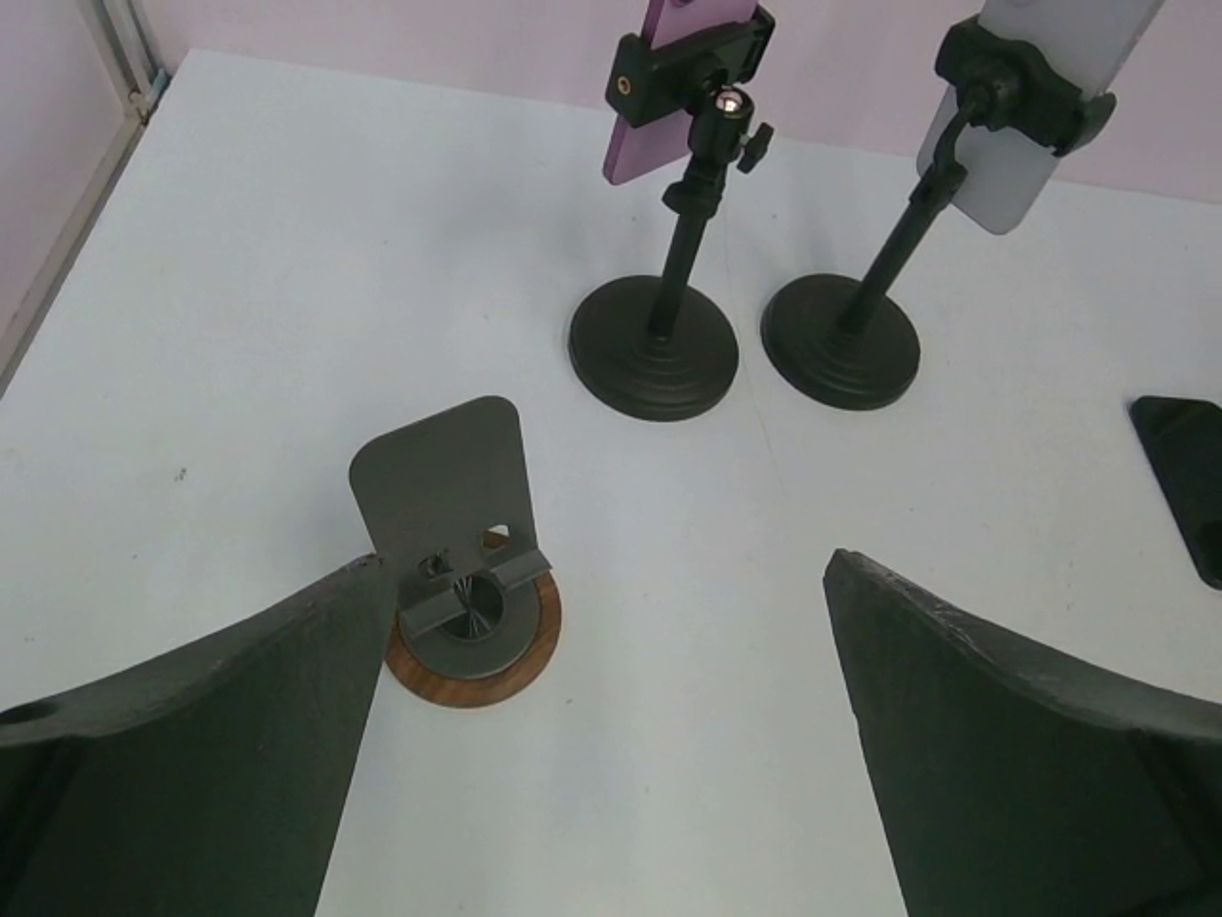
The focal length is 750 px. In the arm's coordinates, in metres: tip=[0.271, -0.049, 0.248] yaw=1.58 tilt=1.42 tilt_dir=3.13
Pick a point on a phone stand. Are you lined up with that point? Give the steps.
Phone stand: pixel (842, 342)
Where the gripper would land if lowered straight down: (536, 763)
Gap right in the image: about 0.194 m
Gap up in the image: about 0.271 m
Image right, in the arm's axes = (cos(yaw), sin(yaw)) = (cos(1.58), sin(1.58)) = (-0.009, 1.000)
Image up, in the arm's axes = (-sin(yaw), cos(yaw)) = (-1.000, -0.009)
Move = gap right * image right + gap up * image up = 0.194 * (-0.009, 1.000) + 0.271 * (-1.000, -0.009) = (-0.273, 0.192) m
Goal = tip + move = (0.271, -0.049) + (-0.273, 0.192) = (-0.002, 0.143) m
Distance to move = sqrt((-0.273)^2 + 0.192^2) = 0.334 m
Lined up (within 0.02 m)? 0.334 >= 0.02, so no
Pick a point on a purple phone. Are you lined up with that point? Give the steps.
Purple phone: pixel (638, 151)
Where the gripper would land if lowered straight down: (536, 763)
Gap right in the image: about 0.031 m
Gap up in the image: about 0.282 m
Image right, in the arm's axes = (cos(yaw), sin(yaw)) = (cos(1.58), sin(1.58)) = (-0.009, 1.000)
Image up, in the arm's axes = (-sin(yaw), cos(yaw)) = (-1.000, -0.009)
Move = gap right * image right + gap up * image up = 0.031 * (-0.009, 1.000) + 0.282 * (-1.000, -0.009) = (-0.282, 0.028) m
Goal = tip + move = (0.271, -0.049) + (-0.282, 0.028) = (-0.011, -0.021) m
Distance to move = sqrt((-0.282)^2 + 0.028^2) = 0.283 m
Lined up (within 0.02 m)? 0.283 >= 0.02, so no
